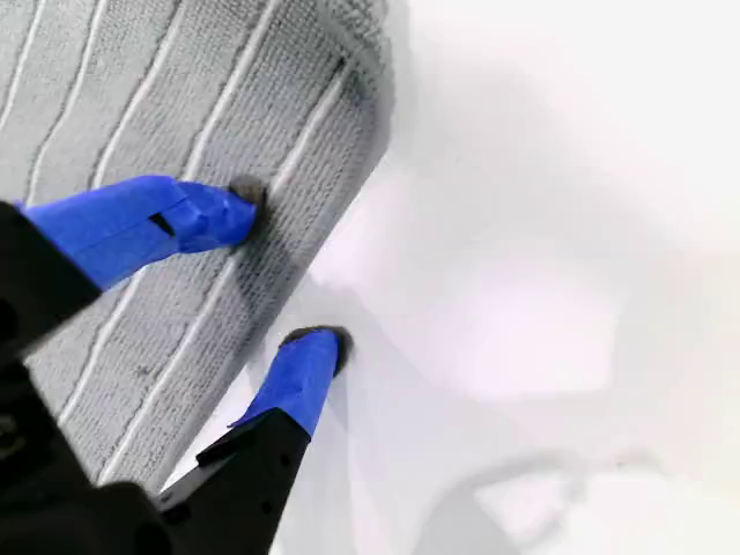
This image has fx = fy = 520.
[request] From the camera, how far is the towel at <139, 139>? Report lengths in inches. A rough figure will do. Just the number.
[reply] 6
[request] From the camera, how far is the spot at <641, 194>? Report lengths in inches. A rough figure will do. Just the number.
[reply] 5
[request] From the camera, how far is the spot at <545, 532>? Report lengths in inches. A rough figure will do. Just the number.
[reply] 5
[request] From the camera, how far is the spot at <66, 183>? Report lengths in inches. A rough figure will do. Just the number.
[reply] 7
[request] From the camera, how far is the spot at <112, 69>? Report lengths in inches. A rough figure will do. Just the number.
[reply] 7
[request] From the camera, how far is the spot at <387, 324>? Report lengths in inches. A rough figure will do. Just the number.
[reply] 6
